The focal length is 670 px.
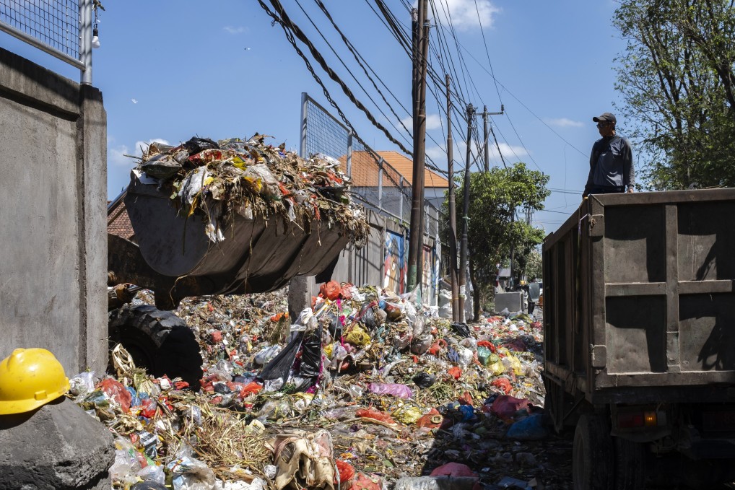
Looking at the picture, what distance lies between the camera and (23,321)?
173 inches

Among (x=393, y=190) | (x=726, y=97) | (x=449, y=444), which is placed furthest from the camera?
(x=393, y=190)

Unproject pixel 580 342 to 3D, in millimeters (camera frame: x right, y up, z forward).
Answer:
(1464, -669, 4590)

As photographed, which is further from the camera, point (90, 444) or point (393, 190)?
point (393, 190)

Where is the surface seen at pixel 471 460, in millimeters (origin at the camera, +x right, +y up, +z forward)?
(949, -1977, 6124)

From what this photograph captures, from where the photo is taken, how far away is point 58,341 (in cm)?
470

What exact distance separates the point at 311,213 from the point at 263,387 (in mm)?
3214

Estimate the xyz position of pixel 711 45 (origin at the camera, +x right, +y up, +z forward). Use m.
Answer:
(6.51, 3.77, 12.65)

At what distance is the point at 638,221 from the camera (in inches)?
164

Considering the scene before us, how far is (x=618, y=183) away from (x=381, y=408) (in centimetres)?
365

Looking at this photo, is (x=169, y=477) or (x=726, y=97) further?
(x=726, y=97)

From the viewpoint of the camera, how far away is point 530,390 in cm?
962

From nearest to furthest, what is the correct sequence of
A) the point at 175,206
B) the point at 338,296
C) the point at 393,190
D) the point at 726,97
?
1. the point at 175,206
2. the point at 338,296
3. the point at 726,97
4. the point at 393,190

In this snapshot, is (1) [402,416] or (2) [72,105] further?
(1) [402,416]

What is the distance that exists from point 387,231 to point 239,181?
421 inches

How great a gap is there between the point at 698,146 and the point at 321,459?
14.3m

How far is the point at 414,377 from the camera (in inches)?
356

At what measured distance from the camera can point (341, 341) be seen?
918 cm

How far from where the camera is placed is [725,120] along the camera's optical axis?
1324 centimetres

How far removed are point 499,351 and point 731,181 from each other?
19.1 ft

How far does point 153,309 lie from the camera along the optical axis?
705 centimetres

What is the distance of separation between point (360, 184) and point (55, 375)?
1100 centimetres

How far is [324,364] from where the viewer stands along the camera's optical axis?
8.57 m
